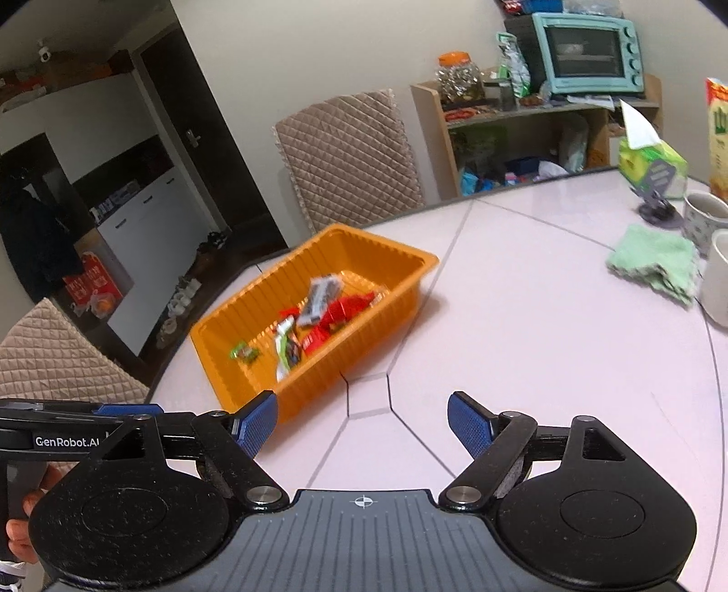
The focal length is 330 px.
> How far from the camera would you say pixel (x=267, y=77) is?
1044 millimetres from the camera.
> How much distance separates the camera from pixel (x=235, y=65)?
It's 1001 millimetres away.
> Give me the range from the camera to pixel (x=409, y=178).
About 1101 millimetres from the camera.
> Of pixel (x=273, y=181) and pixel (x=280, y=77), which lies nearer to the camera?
Closer: pixel (x=280, y=77)
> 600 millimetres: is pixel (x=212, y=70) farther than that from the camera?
yes
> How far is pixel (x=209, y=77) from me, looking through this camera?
Roughly 1023 millimetres.
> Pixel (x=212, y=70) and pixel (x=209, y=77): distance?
Just about 33 millimetres.
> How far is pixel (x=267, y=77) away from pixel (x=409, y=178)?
About 699 millimetres, straight-line.
